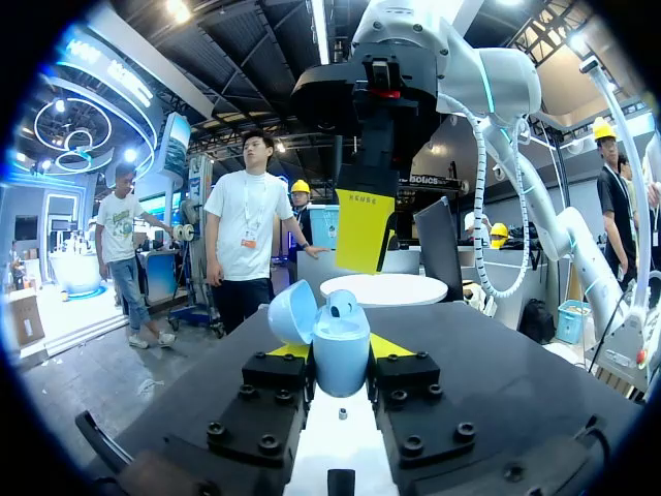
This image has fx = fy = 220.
Quick one: depth of the spot at [498, 251]?
(A) 172.6 centimeters
(B) 88.9 centimeters
Answer:
(A)
Quick sanity check: the pale-blue earbud case near [341, 360] more than 5 centimeters out from the camera?
(A) No
(B) Yes
Answer:
(B)
Checking: how far is the spot at [498, 251] from the pale-blue earbud case near [341, 360]?
(A) 347.8 centimeters
(B) 94.6 centimeters
(C) 146.0 centimeters
(D) 225.4 centimeters
Answer:
(D)
Is the spot at [351, 236] more in the foreground than the spot at [366, 363]?
(A) No
(B) Yes
Answer:
(A)
